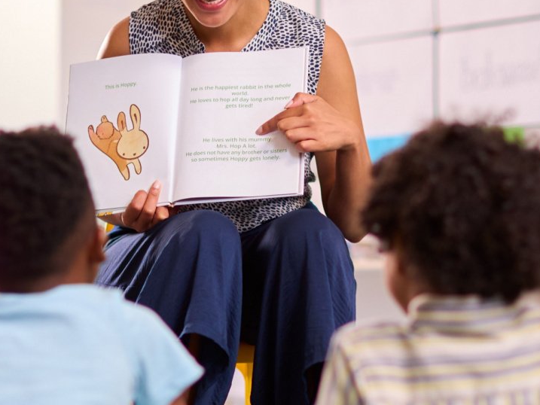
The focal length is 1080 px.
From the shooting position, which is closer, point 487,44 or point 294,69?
point 294,69

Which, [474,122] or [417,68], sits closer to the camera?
[474,122]

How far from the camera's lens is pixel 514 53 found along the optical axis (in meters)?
2.91

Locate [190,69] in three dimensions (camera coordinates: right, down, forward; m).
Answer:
(-0.12, -0.20, 1.60)

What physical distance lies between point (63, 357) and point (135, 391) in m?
0.09

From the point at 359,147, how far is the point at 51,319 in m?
0.68

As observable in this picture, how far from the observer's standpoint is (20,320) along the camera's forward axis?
105 cm

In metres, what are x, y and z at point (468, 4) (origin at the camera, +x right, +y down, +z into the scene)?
(0.55, -0.55, 2.99)

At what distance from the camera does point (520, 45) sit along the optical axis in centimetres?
290

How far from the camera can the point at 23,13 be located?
3.48 meters

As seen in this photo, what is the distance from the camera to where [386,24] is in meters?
3.11

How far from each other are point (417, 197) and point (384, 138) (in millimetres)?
2060

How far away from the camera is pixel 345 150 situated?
5.25 ft

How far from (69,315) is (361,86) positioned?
2.20 metres

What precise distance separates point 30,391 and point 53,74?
250cm

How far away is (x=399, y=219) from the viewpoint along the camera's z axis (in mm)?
1088

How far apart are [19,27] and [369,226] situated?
259cm

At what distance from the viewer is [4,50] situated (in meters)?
3.51

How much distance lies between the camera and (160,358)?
42.6 inches

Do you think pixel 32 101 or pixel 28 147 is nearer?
pixel 28 147

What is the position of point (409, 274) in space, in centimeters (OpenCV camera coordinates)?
(14, 7, 109)

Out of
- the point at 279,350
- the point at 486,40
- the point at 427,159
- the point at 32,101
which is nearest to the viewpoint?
the point at 427,159

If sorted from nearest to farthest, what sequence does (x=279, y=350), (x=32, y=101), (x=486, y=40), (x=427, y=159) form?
(x=427, y=159) < (x=279, y=350) < (x=486, y=40) < (x=32, y=101)
